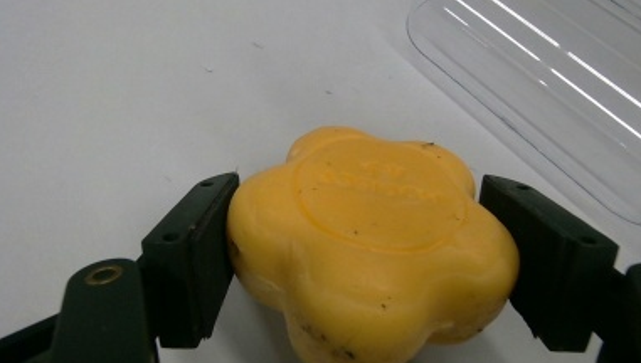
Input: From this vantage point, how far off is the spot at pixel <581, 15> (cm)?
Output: 16.3cm
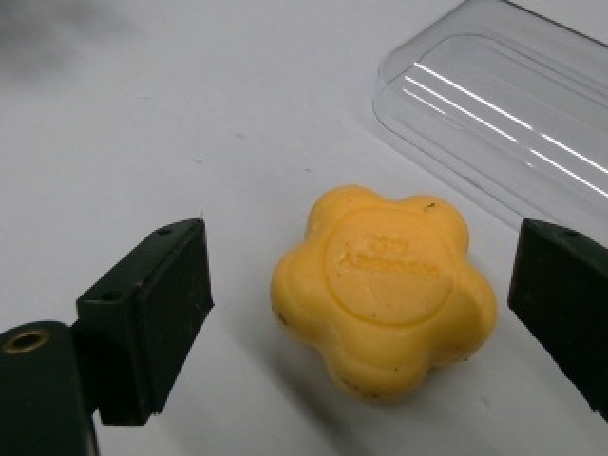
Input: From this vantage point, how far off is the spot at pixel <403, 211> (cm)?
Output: 12.2cm
